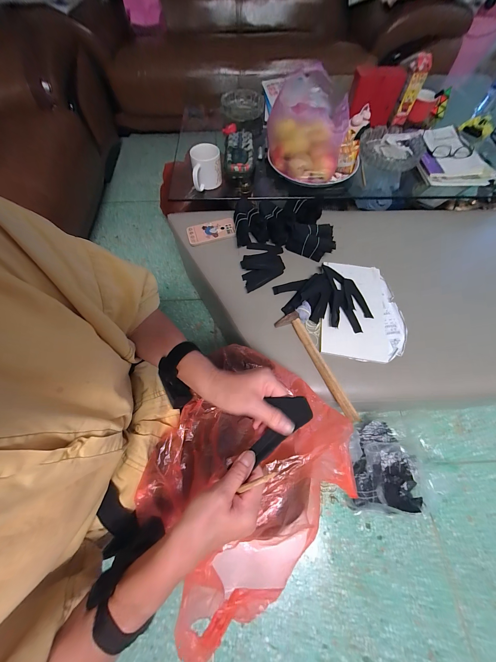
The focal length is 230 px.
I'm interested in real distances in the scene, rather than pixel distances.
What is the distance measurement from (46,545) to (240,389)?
0.720 ft

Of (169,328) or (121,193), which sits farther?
(121,193)

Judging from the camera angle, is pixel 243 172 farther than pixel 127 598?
Yes

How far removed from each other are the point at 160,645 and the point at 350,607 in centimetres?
54.7

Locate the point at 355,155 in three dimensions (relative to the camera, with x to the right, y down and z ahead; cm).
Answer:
(35.4, -57.7, 76.5)

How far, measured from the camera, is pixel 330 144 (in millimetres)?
733

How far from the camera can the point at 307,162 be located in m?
0.713

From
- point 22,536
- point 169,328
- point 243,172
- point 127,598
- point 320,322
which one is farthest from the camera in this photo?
point 243,172

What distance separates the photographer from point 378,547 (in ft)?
2.393

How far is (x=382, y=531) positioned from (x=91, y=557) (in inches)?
33.25

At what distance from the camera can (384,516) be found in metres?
0.756

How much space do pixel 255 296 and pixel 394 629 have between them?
102.5cm

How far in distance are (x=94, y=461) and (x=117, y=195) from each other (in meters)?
1.594

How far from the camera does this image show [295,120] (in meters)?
0.697

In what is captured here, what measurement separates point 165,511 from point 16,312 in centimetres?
34.8

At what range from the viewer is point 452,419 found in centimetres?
88.0

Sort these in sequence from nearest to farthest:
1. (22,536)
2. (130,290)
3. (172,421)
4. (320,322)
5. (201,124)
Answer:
(22,536), (130,290), (172,421), (320,322), (201,124)

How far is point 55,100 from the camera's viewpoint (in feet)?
3.396

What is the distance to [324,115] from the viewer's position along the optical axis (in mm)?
682

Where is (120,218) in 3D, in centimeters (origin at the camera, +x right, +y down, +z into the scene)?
(-71.5, -62.9, 130.1)

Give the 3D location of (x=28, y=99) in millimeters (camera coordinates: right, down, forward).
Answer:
(-998, -1050, 1058)

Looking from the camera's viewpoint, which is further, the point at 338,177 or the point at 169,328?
the point at 338,177

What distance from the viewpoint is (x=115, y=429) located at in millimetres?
261
